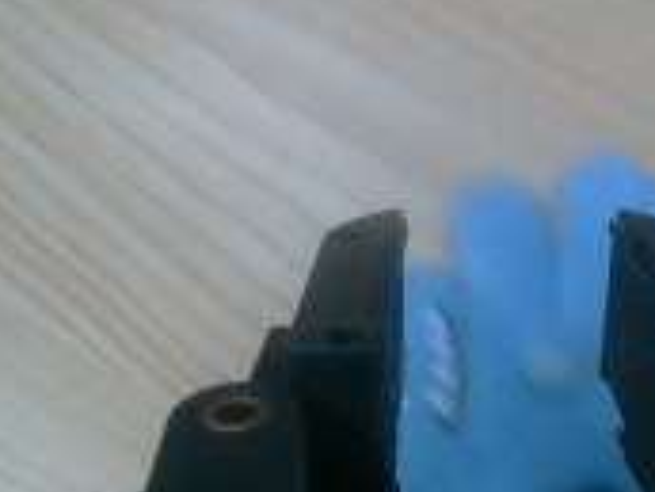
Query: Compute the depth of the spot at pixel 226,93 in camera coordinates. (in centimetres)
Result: 19.3
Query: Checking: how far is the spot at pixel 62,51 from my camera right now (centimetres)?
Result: 20.4
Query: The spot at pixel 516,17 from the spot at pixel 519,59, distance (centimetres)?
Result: 1.3
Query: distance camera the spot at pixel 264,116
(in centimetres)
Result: 18.9
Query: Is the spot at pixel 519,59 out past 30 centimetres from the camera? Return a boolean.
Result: False
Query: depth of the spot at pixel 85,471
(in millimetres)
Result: 157
